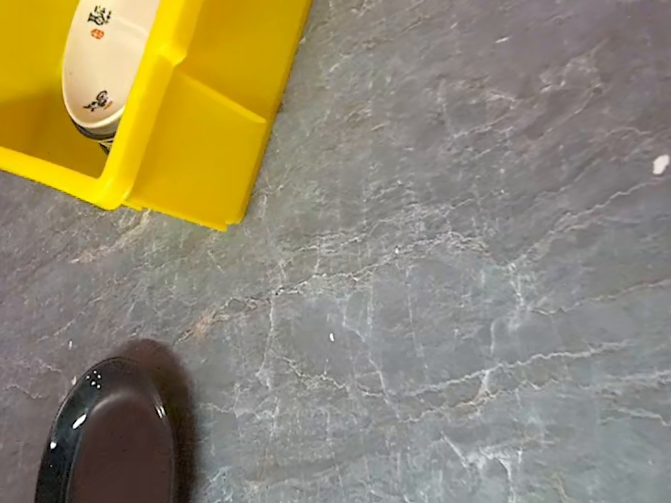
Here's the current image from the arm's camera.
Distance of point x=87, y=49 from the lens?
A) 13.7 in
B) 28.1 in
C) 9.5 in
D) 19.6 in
D
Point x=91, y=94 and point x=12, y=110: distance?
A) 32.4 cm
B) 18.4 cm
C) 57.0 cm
B
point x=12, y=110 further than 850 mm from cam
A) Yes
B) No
B
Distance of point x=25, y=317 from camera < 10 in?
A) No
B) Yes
A
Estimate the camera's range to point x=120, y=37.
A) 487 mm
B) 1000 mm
A
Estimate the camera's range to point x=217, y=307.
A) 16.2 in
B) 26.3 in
A
